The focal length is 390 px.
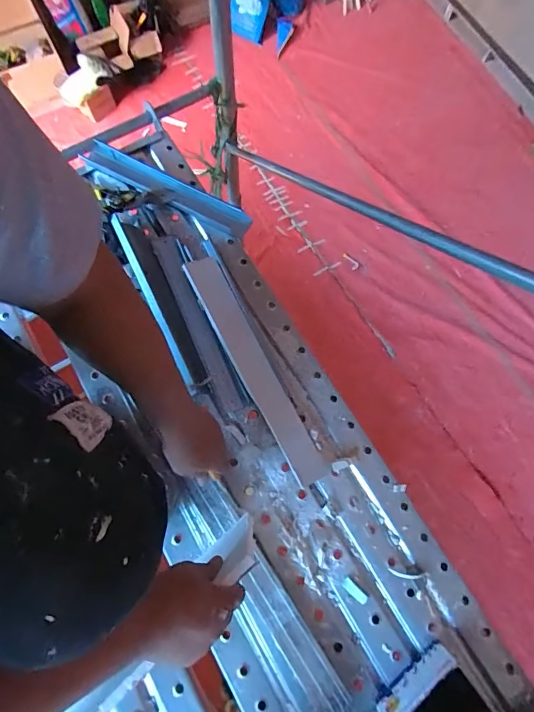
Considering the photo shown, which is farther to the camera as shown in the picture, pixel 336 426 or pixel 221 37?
pixel 221 37

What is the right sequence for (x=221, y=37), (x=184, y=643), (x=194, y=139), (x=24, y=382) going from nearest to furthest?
(x=24, y=382), (x=184, y=643), (x=221, y=37), (x=194, y=139)

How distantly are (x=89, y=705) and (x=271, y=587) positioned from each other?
0.265 meters

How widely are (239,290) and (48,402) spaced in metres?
0.492

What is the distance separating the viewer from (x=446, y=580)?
2.014 feet

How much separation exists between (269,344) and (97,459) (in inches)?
18.01

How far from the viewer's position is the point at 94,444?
0.286 m

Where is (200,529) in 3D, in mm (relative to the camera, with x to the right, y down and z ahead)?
(-106, 279, 631)

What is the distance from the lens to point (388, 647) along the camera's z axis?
58.4 cm

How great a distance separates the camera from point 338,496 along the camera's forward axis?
2.104 ft

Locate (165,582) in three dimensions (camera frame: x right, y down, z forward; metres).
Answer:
(-0.109, 0.242, 0.421)

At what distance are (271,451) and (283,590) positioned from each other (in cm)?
20.4

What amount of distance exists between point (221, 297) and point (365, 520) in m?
0.454

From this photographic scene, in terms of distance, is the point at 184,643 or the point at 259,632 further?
the point at 259,632

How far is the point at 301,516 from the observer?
63.4 centimetres

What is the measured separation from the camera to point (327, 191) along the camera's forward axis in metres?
0.686

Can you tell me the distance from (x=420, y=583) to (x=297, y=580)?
190mm

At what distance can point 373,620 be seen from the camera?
59.5 centimetres

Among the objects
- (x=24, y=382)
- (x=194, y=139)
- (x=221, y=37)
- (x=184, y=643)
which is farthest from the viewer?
(x=194, y=139)

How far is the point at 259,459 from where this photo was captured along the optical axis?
65.4 centimetres

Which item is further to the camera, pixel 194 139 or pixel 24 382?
pixel 194 139

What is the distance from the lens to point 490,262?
44.7 cm

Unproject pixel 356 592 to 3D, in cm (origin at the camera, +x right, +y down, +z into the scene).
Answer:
(13.7, 36.3, 60.5)
